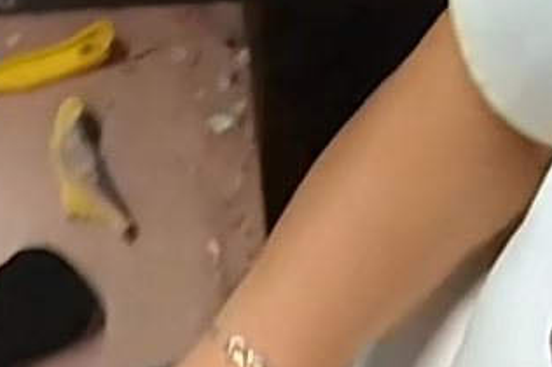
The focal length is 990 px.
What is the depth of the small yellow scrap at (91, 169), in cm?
69.1
